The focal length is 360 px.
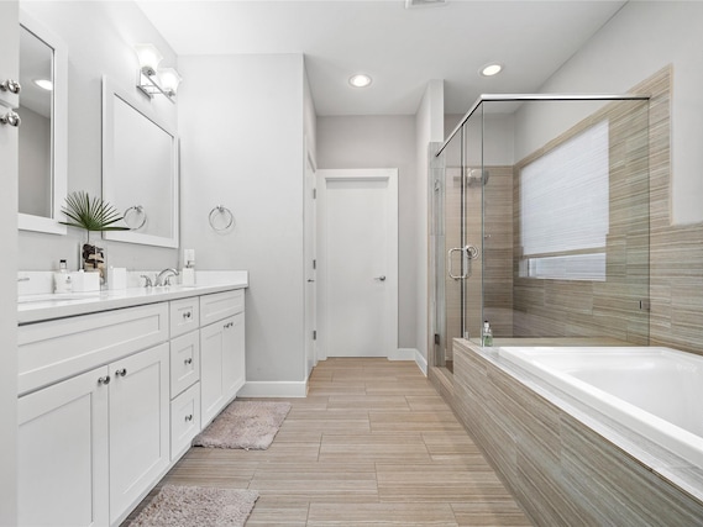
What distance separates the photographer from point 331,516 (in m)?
1.40

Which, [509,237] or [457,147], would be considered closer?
[509,237]

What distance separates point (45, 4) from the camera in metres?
1.55

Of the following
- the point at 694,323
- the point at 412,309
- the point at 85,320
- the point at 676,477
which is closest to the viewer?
the point at 676,477

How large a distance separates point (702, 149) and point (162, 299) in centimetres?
251

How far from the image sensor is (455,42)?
8.59 feet

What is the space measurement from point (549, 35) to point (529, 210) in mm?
1375

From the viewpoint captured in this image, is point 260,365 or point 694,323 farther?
point 260,365

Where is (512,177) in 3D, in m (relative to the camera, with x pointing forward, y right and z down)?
(2.16, 0.95, -0.51)

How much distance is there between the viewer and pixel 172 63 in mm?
2664

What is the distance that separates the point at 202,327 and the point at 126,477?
2.53ft

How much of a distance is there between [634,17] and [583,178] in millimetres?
987

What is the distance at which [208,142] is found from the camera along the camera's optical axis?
272 cm

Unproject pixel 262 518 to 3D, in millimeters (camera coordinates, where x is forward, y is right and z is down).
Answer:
(1388, -343, 983)

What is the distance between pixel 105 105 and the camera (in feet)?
6.24

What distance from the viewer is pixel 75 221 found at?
1.66 metres

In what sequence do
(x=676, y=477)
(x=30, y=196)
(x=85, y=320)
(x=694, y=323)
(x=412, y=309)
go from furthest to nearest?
(x=412, y=309)
(x=694, y=323)
(x=30, y=196)
(x=85, y=320)
(x=676, y=477)

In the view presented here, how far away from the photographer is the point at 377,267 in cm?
393

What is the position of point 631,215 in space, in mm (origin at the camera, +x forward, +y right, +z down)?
(2027, 1550, -267)

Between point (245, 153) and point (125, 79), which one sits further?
point (245, 153)

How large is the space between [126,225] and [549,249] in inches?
96.8

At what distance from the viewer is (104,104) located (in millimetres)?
1897

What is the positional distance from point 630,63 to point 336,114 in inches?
98.1
